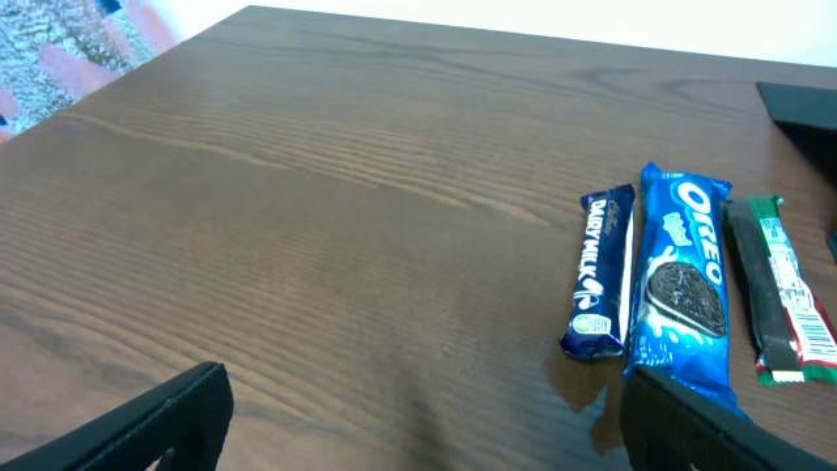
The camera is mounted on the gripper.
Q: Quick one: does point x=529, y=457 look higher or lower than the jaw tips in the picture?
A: lower
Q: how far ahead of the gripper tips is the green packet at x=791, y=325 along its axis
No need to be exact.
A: roughly 11 cm
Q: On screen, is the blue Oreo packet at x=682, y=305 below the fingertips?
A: no
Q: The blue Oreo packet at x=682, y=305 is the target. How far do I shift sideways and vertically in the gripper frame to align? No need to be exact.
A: right: 13 cm, down: 5 cm
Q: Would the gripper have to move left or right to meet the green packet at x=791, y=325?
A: right
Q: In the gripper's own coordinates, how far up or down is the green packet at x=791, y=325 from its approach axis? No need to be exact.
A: down: 7 cm
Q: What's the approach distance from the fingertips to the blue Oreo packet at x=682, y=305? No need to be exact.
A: roughly 10 cm
